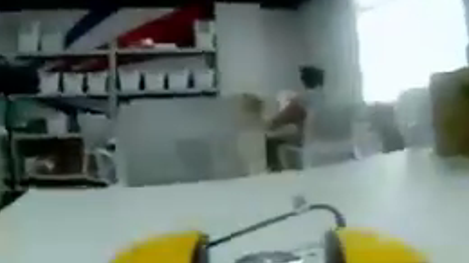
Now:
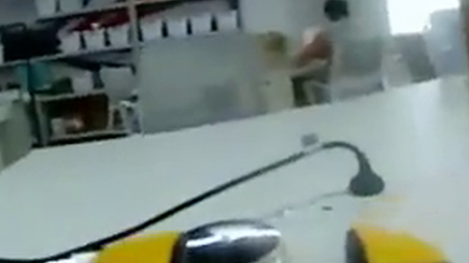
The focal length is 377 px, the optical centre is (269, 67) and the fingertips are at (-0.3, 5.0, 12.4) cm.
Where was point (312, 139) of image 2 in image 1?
[302, 201]
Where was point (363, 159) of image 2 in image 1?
[341, 220]
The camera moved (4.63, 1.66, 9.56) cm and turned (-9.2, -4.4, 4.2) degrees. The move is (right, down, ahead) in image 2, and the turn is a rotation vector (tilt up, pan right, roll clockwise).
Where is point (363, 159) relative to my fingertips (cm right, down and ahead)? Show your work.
In image 1: (341, 220)
Lens distortion: too large to triangulate
Estimated depth ≈ 36.1 cm
Right of the camera ≈ 9.4 cm
Down from the camera ≈ 9.2 cm
Offset = (right, down, depth) − fingertips = (9.4, 9.2, 36.1) − (-0.3, 5.0, 12.4) = (9.7, 4.2, 23.7) cm
Would the fingertips close on that exact spot? no
